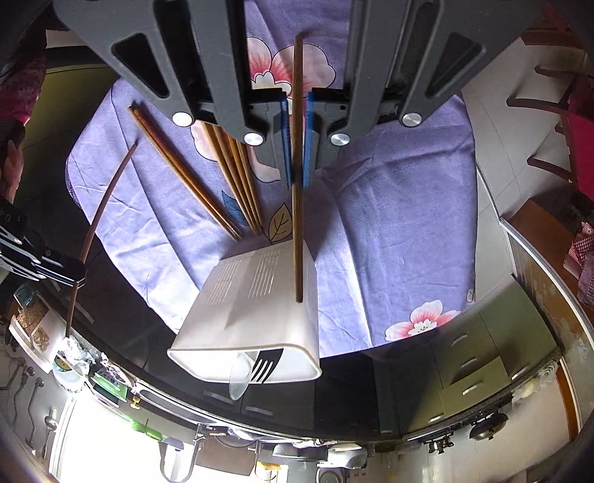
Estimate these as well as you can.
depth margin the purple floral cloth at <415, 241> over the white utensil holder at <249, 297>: 6.7 centimetres.
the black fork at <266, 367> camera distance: 19.7 centimetres.
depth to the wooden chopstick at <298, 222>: 12.9 centimetres.
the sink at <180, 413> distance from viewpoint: 79.0 centimetres.
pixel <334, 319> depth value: 36.2 centimetres.
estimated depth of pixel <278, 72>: 18.3 centimetres.
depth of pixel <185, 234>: 29.0 centimetres.
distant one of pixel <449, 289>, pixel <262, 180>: Pixel <449, 289>.
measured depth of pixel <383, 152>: 22.1 centimetres.
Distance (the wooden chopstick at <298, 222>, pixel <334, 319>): 27.9 centimetres.
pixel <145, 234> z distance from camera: 29.4 centimetres.
